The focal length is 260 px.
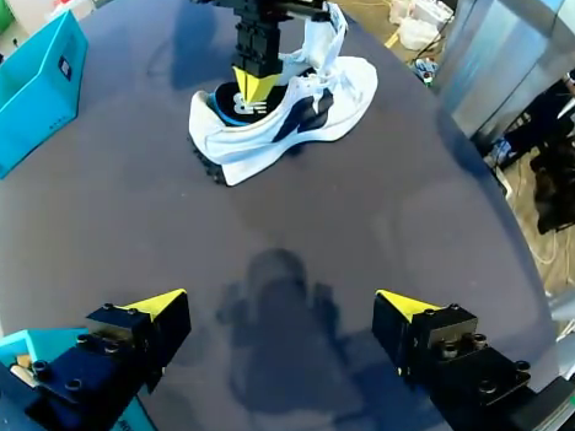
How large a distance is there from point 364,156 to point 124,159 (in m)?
0.360

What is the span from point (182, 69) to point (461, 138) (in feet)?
1.706

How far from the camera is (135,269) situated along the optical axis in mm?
291

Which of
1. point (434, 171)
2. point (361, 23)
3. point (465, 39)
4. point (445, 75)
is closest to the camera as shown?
point (434, 171)

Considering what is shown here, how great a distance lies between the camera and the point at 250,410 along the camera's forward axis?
0.802ft

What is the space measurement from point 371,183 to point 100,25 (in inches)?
35.65

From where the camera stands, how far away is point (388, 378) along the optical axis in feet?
0.848

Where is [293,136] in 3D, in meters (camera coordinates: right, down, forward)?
(0.007, -0.099, 0.318)

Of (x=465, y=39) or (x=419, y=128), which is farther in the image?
(x=465, y=39)

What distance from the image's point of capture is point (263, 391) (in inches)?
9.99

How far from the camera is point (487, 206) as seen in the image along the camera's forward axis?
32.9 cm

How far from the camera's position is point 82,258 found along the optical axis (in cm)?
29.0

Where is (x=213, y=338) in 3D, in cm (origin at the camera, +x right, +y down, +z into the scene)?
(-8.5, 14.5, 27.2)

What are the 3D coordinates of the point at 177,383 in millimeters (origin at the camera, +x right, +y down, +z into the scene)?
(-132, 210, 250)

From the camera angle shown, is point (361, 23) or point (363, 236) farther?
point (361, 23)

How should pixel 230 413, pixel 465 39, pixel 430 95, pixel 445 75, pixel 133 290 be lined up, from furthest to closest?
pixel 445 75, pixel 465 39, pixel 430 95, pixel 133 290, pixel 230 413

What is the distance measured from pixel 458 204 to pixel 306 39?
1.028ft

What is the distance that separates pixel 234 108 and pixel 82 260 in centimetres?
30.5

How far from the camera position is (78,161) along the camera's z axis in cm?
33.7

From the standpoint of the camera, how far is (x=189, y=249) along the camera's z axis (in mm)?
302

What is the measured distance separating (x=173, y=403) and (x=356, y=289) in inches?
10.78

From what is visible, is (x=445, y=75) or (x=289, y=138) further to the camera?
(x=445, y=75)

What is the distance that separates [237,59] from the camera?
0.197m
